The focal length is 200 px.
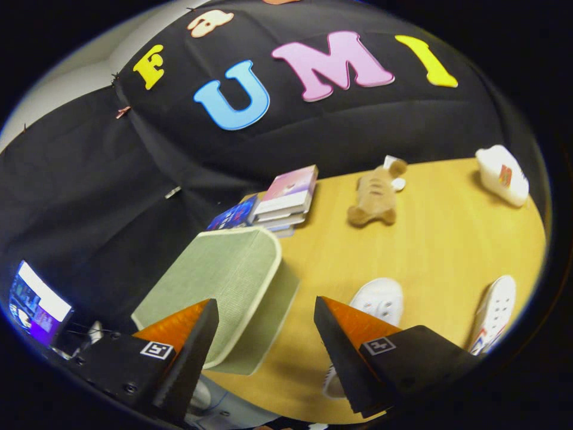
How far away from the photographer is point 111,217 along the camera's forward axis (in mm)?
747

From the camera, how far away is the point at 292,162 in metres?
0.822

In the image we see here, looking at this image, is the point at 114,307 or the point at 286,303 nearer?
the point at 286,303

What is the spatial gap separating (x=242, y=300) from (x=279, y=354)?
0.155m

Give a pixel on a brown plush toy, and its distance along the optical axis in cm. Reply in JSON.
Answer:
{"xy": [375, 197], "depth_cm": 44.4}

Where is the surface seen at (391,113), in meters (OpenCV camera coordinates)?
(0.385, -0.417, 0.536)

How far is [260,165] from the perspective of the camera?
88.1cm

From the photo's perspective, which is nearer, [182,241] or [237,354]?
[237,354]

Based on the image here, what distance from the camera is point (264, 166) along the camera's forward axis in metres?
0.882

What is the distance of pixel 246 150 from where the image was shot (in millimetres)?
844

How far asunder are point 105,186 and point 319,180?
44.99 inches

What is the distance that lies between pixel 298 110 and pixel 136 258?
3.742 feet

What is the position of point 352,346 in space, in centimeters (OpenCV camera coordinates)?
(3.5, 7.3, 7.2)

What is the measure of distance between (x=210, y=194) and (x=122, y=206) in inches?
21.93

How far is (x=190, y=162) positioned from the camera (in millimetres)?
1003

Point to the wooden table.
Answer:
[436, 239]

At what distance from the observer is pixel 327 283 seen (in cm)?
36.3

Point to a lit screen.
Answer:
(37, 303)

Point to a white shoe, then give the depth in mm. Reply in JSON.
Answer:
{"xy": [379, 301], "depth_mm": 259}

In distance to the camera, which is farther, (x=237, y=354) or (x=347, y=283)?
(x=347, y=283)

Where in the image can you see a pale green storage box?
[224, 280]

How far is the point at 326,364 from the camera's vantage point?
0.214m
